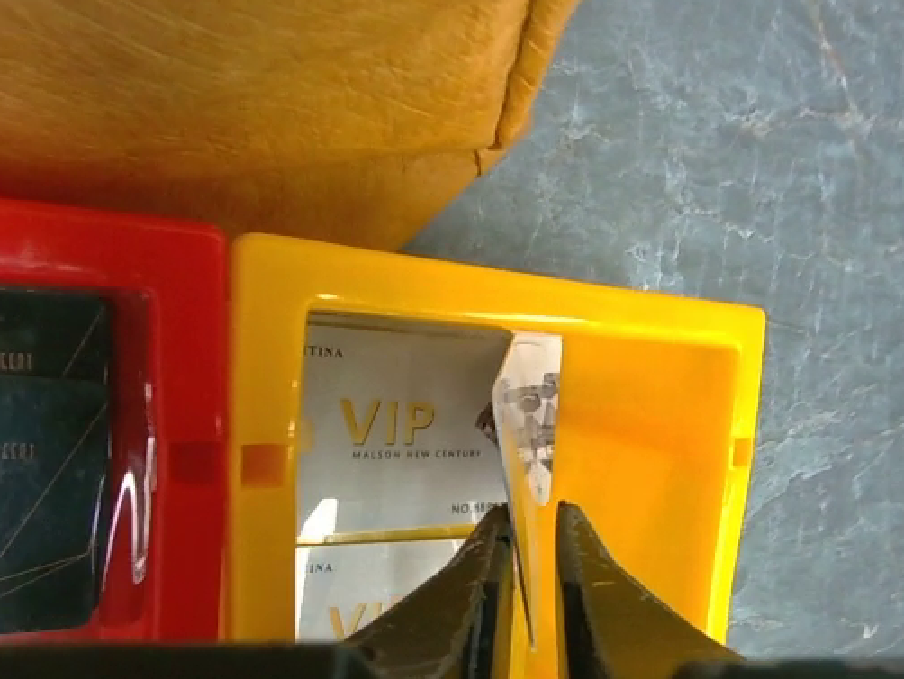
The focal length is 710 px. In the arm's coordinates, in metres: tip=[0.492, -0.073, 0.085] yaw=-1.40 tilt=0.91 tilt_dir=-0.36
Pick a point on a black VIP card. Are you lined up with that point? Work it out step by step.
Black VIP card: at (33, 348)
Going straight down, the gripper lands at: (421, 482)
Offset right in the image ≈ -0.086 m
Offset up in the image ≈ 0.037 m
Image right, in the arm's axes = (cos(yaw), sin(yaw)) = (cos(-1.40), sin(-1.40)) = (0.170, -0.985)
Image up, in the arm's axes = (-sin(yaw), cos(yaw)) = (0.985, 0.170)
Move = offset right × image right + offset up × image up = -0.086 × (0.170, -0.985) + 0.037 × (0.985, 0.170) = (0.022, 0.091) m
Goal = tip + move = (0.492, -0.073) + (0.022, 0.091) = (0.514, 0.018) m
Distance to move = √(0.022² + 0.091²) = 0.094 m
Lined up (within 0.02 m)? 0.094 ≥ 0.02, so no
